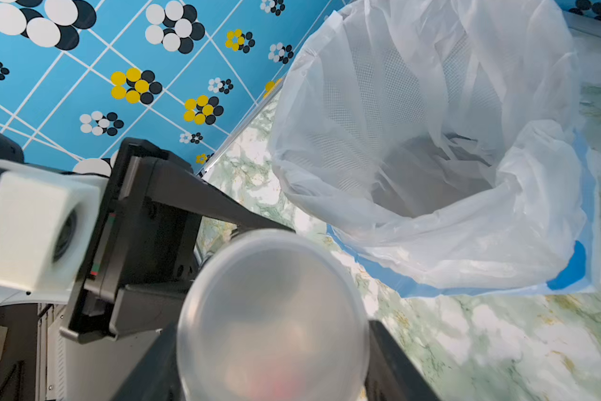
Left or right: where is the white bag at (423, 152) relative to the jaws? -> right
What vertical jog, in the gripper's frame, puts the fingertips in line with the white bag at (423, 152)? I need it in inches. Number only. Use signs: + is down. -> 4.5
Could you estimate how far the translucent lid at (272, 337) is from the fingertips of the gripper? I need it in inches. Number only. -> 0.2
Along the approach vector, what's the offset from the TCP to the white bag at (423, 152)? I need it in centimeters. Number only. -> 36.6
